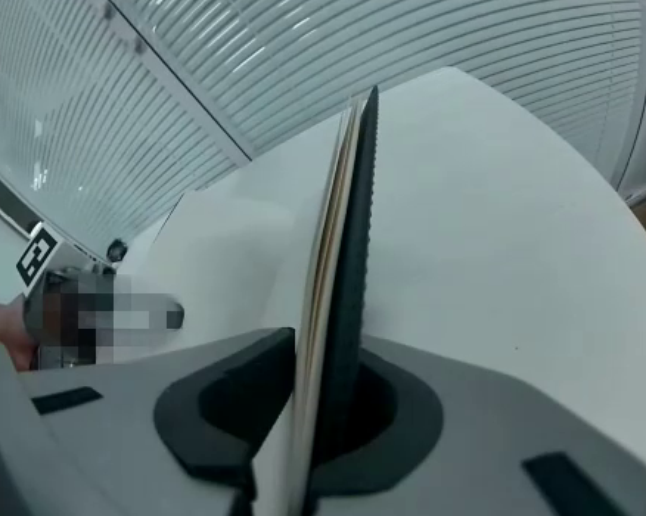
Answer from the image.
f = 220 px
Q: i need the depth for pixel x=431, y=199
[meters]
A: 0.180 m
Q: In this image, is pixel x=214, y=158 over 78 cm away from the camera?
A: no
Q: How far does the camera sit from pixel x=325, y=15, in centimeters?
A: 23.3 cm
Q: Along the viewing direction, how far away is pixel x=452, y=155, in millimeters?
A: 188 mm
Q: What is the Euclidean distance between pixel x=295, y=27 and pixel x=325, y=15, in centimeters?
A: 5.4 cm
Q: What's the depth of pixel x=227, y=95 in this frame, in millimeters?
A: 339 mm
